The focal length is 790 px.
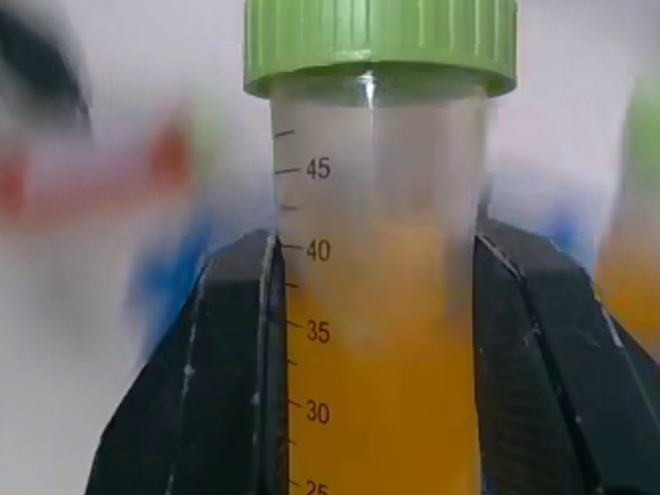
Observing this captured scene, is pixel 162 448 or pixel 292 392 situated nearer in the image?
pixel 162 448

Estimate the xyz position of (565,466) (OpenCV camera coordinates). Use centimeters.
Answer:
(1.9, 1.7, 6.4)

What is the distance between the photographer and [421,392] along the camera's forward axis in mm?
88

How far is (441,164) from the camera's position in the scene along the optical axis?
8.6 centimetres

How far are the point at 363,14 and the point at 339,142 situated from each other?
1.4 cm

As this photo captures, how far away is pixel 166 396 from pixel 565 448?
3.3 centimetres

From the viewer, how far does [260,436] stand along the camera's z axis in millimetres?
63

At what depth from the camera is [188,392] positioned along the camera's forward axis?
2.62 inches

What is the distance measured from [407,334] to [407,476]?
0.02 metres

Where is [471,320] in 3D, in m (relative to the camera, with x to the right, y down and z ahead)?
(0.016, 0.008, 0.090)

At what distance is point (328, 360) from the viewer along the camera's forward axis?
0.09 m

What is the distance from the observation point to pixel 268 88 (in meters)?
0.09

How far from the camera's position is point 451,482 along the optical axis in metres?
0.09

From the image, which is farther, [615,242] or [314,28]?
[615,242]

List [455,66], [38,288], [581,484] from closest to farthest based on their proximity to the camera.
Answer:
[581,484] < [455,66] < [38,288]

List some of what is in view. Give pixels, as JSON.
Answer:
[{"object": "red tube", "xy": [76, 180]}]

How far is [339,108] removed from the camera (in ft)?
0.28
